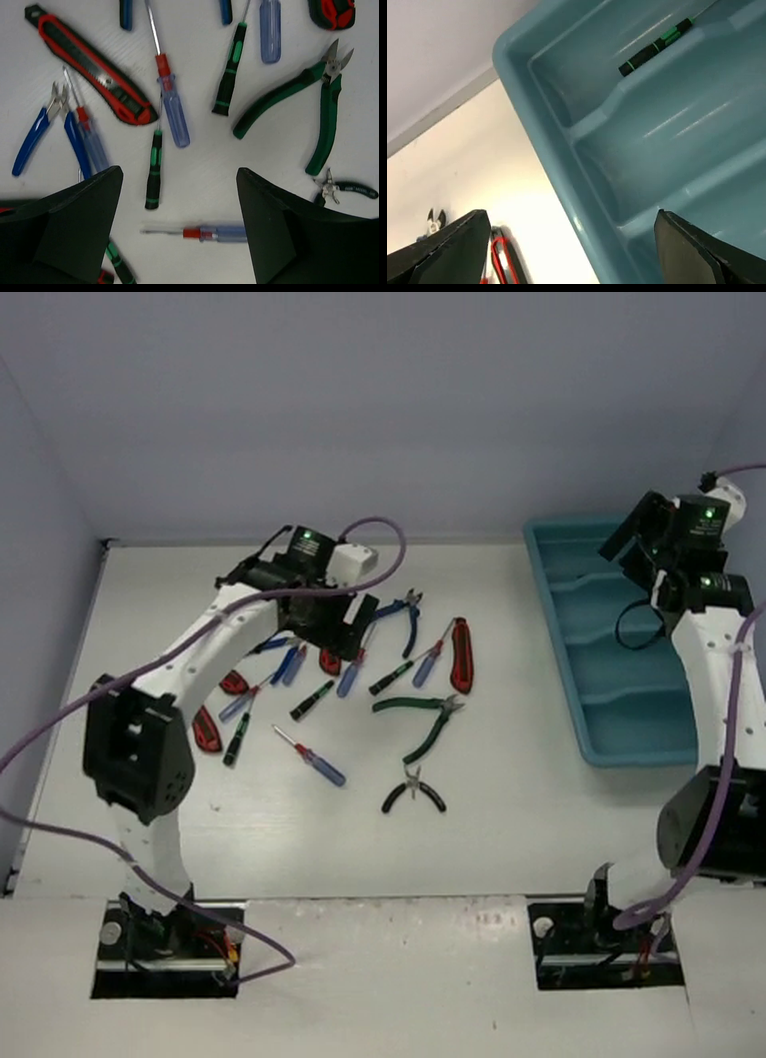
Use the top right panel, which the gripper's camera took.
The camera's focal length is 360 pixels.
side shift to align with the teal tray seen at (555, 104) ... left: 19 mm
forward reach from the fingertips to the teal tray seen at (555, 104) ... 251 mm
